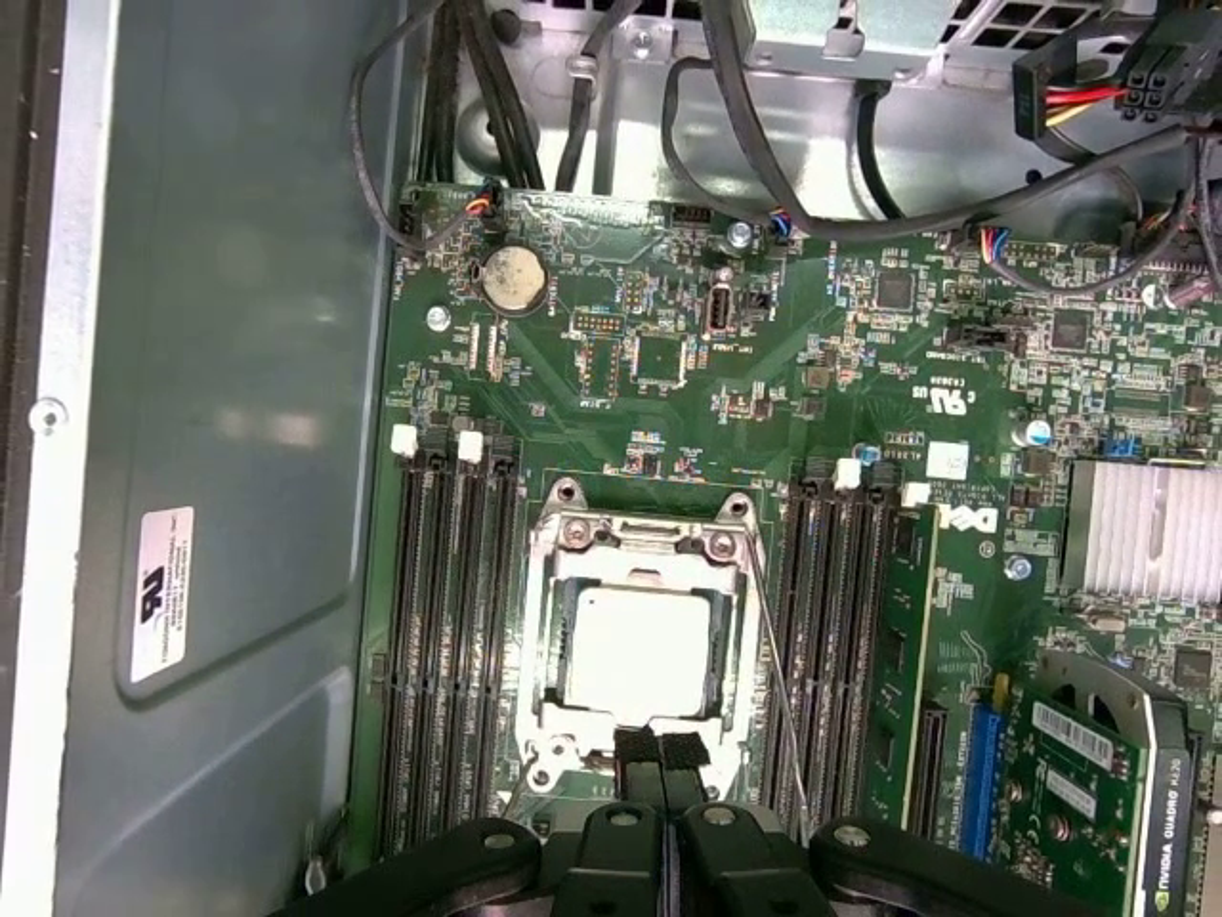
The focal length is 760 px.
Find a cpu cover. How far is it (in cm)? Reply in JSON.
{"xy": [631, 541], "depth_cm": 23.9}
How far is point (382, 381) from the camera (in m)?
0.248
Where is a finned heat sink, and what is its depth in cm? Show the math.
Pixel: (1144, 526)
Endpoints: (1150, 596), (1157, 466)
Size in pixels = sqrt((1157 - 1150)^2 + (596 - 466)^2) = 130 px
Actual size: about 4.1 cm
Depth = focal length * actual size / size in pixels = 760 * 4.1 / 130 = 24.0 cm
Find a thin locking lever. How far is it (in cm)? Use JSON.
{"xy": [774, 652], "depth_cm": 24.3}
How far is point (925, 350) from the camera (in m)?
0.244
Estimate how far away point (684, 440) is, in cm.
24.5
